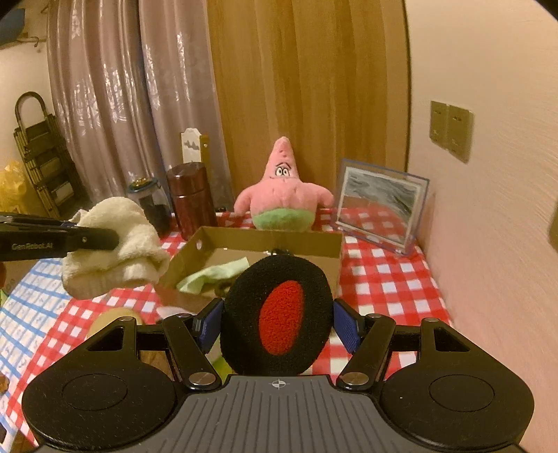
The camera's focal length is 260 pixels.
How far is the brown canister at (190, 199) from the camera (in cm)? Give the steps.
Real size ≈ 10.2 cm
Edges: (173, 204), (211, 195)
Size in pixels = √((211 - 173)² + (204 - 195)²) = 39 px
Depth = focal length · real size / size in pixels = 260 · 10.2 / 39 = 68.0 cm
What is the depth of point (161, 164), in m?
1.643
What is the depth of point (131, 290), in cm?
53.8
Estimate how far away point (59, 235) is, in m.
0.136
